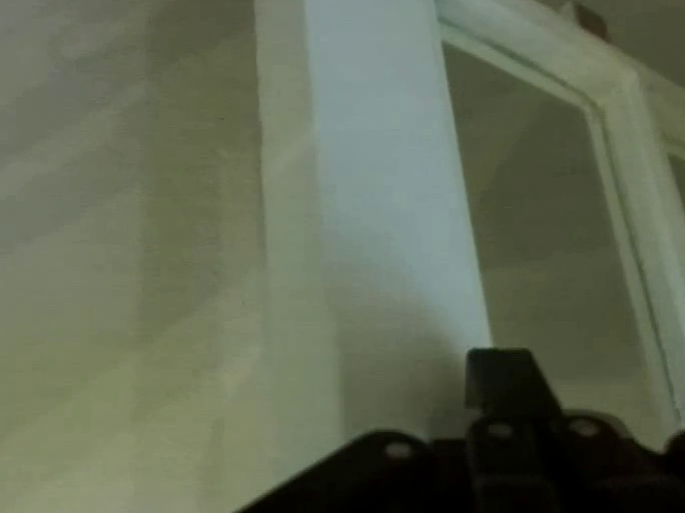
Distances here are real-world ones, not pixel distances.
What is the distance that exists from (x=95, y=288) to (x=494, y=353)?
0.427 metres

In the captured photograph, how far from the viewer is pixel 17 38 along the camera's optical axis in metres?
0.618

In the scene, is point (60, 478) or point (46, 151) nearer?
point (60, 478)

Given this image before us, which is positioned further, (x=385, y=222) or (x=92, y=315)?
(x=92, y=315)

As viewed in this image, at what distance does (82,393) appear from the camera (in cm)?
49.9

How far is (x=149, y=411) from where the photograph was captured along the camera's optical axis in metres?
0.496

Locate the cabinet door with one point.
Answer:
(657, 227)

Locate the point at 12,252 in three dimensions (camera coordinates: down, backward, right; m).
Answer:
(-0.002, -0.539, -0.237)

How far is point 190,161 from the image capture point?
1.906ft

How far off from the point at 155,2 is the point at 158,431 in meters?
0.370

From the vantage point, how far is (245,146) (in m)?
0.587

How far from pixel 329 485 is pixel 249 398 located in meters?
0.404

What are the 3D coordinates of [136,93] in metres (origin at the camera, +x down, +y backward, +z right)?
(-0.130, -0.605, -0.164)

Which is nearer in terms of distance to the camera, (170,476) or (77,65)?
(170,476)

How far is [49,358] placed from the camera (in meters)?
0.508

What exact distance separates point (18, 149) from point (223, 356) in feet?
0.755

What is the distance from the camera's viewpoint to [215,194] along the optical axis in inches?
22.40

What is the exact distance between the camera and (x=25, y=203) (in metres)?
0.556
